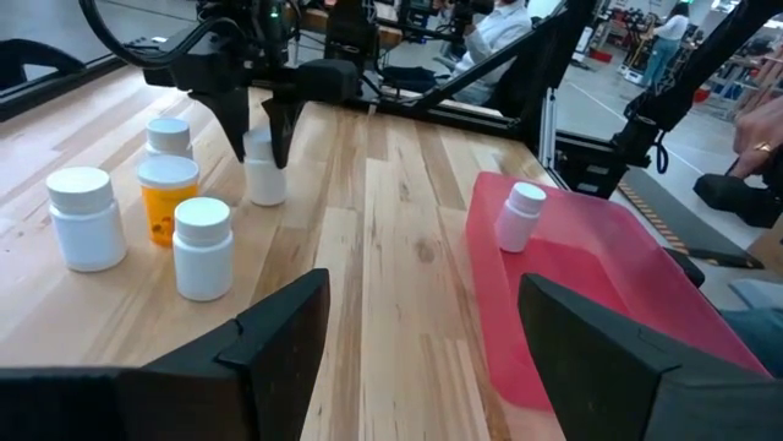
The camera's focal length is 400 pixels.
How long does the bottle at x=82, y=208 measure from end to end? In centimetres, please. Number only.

7.7

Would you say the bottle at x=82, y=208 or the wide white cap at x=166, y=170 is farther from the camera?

wide white cap

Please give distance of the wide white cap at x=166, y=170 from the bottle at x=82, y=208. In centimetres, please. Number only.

6.5

